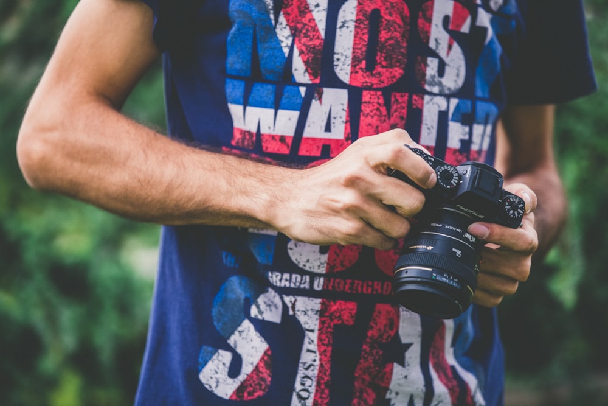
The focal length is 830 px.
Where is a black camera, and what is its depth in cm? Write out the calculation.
Pixel: (448, 238)
Edges: (420, 313), (480, 162)
Size in pixels = sqrt((480 - 420)^2 + (313 - 162)^2) = 162 px
True size: about 13.7 cm
Distance = focal length * true size / size in pixels = 830 * 13.7 / 162 = 70.2 cm
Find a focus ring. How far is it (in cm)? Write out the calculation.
Pixel: (436, 265)
Edges: (399, 257), (476, 274)
Size in pixels = sqrt((476 - 399)^2 + (274 - 257)^2) = 79 px
True size: about 6.5 cm
Distance = focal length * true size / size in pixels = 830 * 6.5 / 79 = 68.3 cm
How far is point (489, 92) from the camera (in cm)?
82.3
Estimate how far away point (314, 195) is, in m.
0.698
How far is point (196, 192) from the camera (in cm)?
73.9
